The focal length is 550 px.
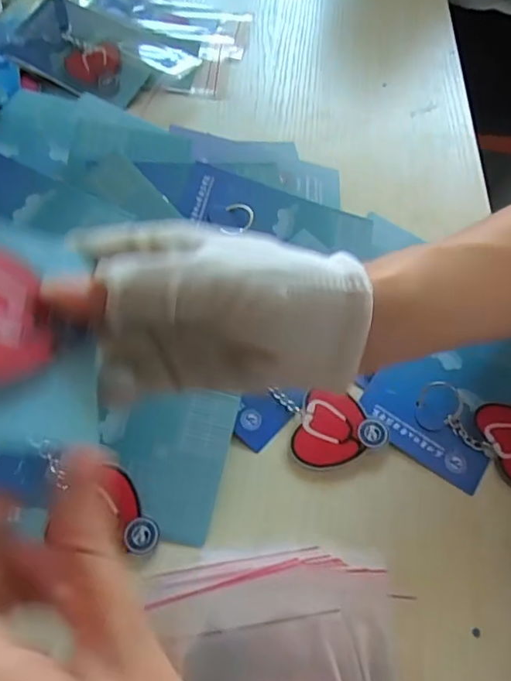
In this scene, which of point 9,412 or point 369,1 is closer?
point 9,412

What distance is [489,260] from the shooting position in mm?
264

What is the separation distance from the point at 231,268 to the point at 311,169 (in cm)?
25.7

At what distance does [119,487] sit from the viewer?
28.6 centimetres

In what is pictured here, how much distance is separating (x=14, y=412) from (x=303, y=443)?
0.175m

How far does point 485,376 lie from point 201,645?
0.217 meters

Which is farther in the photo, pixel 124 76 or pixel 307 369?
pixel 124 76

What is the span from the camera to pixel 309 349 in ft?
0.729

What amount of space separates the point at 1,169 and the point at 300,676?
0.340m

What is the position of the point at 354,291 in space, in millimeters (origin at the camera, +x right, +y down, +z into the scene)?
(38, -19, 211)

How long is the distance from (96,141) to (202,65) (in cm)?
18.0

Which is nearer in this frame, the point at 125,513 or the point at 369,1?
the point at 125,513

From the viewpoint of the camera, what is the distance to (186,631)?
0.835 feet

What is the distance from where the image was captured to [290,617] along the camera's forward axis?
265 mm

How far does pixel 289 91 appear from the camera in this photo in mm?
514

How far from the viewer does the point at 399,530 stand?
28.9 centimetres

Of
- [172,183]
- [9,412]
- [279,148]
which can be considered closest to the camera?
[9,412]

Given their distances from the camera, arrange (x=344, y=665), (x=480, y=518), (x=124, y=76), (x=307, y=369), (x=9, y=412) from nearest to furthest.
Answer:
(x=9, y=412) → (x=307, y=369) → (x=344, y=665) → (x=480, y=518) → (x=124, y=76)

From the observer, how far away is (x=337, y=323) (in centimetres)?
21.7

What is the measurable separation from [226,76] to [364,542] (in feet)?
1.424

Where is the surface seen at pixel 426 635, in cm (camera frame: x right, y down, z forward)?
(8.2, 14.2, 26.6)

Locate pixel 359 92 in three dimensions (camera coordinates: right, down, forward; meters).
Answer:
(0.099, -0.237, 0.522)

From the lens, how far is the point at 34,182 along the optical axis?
0.354 meters
